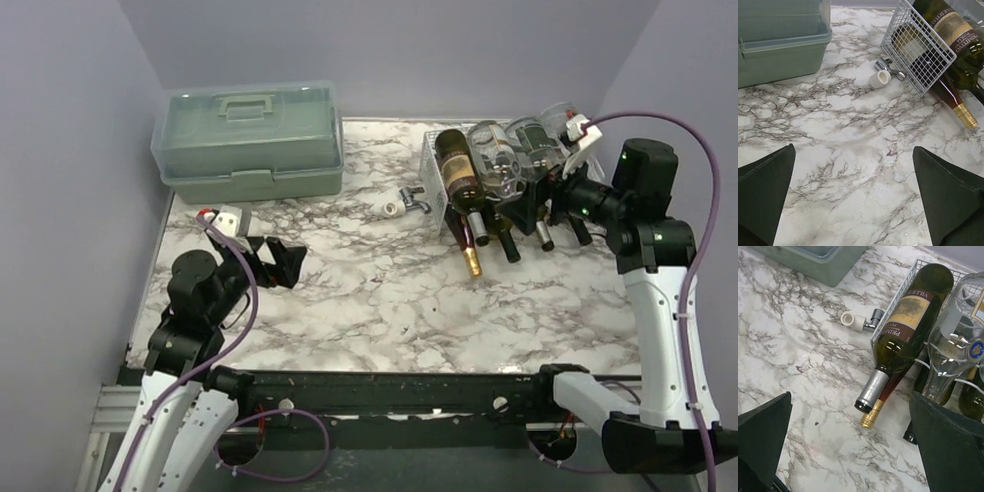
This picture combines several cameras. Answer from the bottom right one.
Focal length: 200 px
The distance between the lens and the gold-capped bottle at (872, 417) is 0.409 m.
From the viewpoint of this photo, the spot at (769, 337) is 0.555 m away.
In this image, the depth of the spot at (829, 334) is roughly 0.537 m.
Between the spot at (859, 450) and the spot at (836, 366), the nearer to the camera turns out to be the spot at (859, 450).
